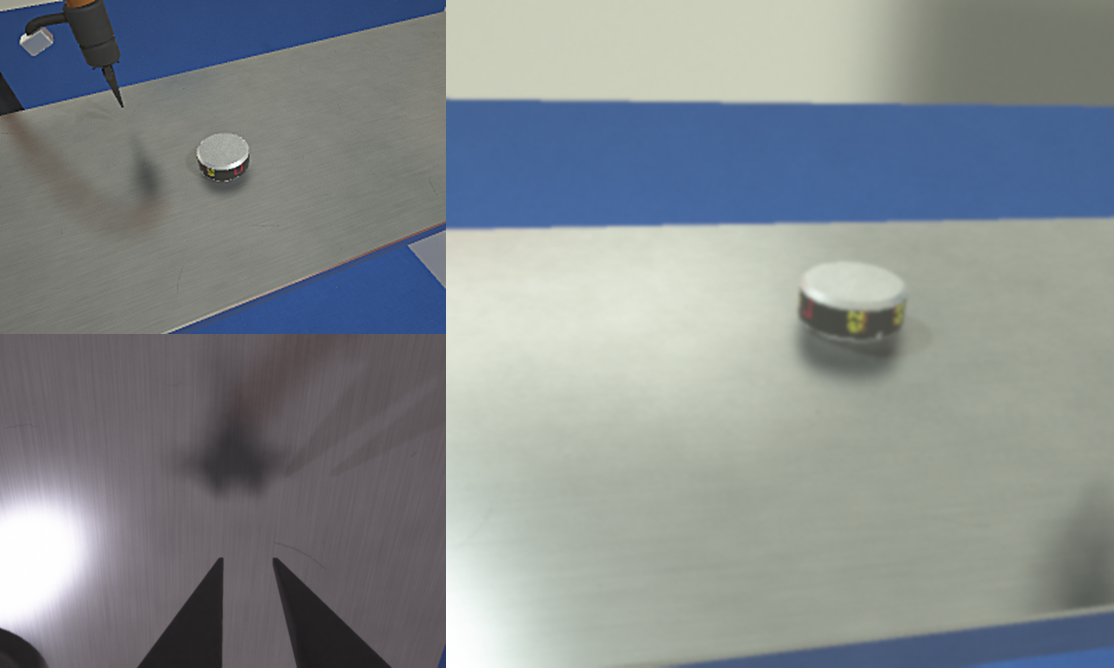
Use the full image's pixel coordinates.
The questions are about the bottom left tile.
> I need to know: is the point at (127, 400) nearer the camera than the point at (385, 627) is? Format: JSON
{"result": true}
> How far do you reckon the point at (46, 385) is from the point at (187, 415)? Report lengths in inches. Format: JSON
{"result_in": 2.8}
> Can you measure the point at (385, 627) to the point at (264, 391)? Report lengths in inches. Format: JSON
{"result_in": 6.7}
> From this vantage point, how far off is the point at (187, 415)? Report lengths in inches. Format: JSON
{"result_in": 6.8}
> How far does the point at (264, 391) lie from the point of view of this shot? Report lengths in inches. Format: JSON
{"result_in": 6.6}
> For this image, determine the depth of the point at (46, 385). Report lengths in inches. Format: JSON
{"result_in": 6.6}
> How far does the point at (158, 375) lie from the point of view of this shot? Report lengths in inches. Format: JSON
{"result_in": 6.5}
> Estimate how far from the lens the point at (428, 418) is. Report lengths in inches. Format: JSON
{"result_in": 6.8}
